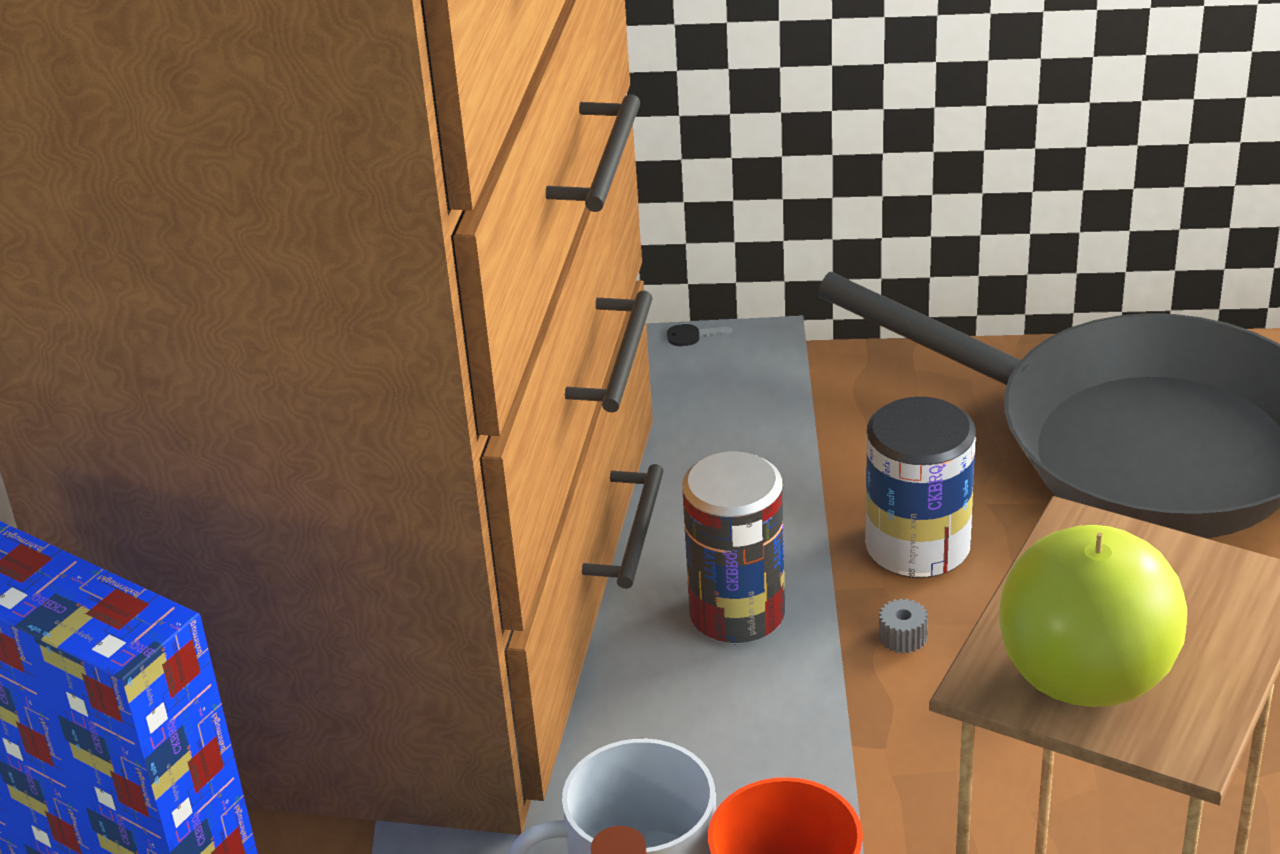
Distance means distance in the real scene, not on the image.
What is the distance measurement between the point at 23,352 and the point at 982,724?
0.56 m

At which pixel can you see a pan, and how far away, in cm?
[1129, 410], 169.1 cm

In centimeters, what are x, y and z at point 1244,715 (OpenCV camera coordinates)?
(27.2, 13.0, 100.3)

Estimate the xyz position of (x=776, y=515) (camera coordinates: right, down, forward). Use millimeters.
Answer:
(90, 58, 1462)

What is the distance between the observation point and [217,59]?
1078 mm

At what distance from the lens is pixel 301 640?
131.9cm

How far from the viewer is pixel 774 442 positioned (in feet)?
5.54

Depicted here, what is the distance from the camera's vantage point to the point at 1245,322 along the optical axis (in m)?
2.01

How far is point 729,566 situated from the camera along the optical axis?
146.9cm

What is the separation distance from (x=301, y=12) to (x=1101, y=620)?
1.526 feet

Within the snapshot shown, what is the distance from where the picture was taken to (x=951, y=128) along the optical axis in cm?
189.8

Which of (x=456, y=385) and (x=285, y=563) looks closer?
(x=456, y=385)

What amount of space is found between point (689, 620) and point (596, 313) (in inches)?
9.15

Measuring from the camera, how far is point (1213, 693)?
101.4 centimetres

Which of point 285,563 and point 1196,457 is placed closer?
point 285,563

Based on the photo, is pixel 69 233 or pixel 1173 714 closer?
pixel 1173 714

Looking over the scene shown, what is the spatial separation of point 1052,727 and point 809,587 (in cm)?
55.9

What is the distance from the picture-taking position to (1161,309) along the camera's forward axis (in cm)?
200.6
